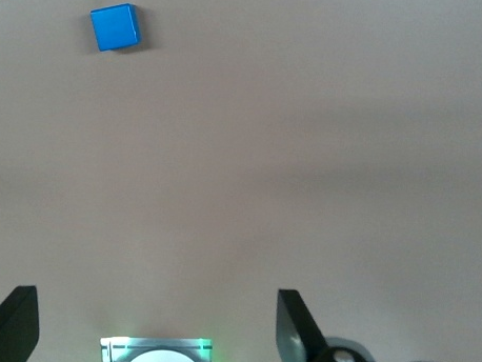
**Which vertical line of a 3x3 composition grid lies farther from the small deep-blue cube at column 115, row 22: left or right?
Options: left | right**
right

**Imagine arms parked at each side of the frame. Which arm, right or left, would need to stretch more to reach the small deep-blue cube at column 115, row 22?
Options: right | left**
right

